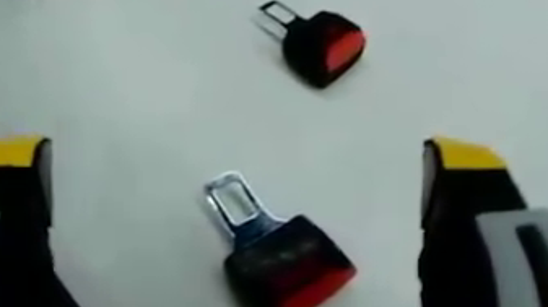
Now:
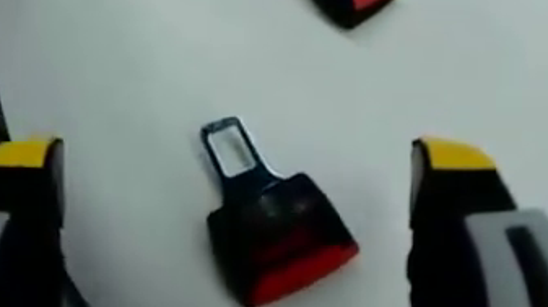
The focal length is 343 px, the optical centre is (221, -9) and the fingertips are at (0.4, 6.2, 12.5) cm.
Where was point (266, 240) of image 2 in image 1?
[280, 270]
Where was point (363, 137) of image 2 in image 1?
[345, 181]
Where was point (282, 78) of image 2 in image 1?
[268, 136]
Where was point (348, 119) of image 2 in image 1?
[331, 167]
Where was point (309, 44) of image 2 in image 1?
[287, 105]
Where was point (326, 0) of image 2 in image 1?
[300, 63]
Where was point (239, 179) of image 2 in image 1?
[246, 226]
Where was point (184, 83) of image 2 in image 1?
[174, 146]
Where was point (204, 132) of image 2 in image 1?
[207, 189]
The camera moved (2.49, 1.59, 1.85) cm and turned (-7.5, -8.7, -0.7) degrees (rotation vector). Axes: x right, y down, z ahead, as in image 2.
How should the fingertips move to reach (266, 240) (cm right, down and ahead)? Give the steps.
In image 1: (280, 270)
Lens distortion: too large to triangulate
Estimated depth ~ 9.7 cm
Right of the camera ~ 1.6 cm
Down from the camera ~ 8.8 cm
Offset = (right, down, depth) - fingertips = (1.6, 8.8, 9.7) - (0.4, 6.2, 12.5) = (1.2, 2.6, -2.8) cm
Between the fingers? no
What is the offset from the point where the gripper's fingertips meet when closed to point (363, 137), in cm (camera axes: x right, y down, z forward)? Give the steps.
In image 1: (345, 181)
Lens distortion: too large to triangulate
Estimated depth ~ 15.2 cm
Right of the camera ~ 7.2 cm
Down from the camera ~ 7.4 cm
Offset = (right, down, depth) - fingertips = (7.2, 7.4, 15.2) - (0.4, 6.2, 12.5) = (6.8, 1.2, 2.7) cm
Between the fingers? no
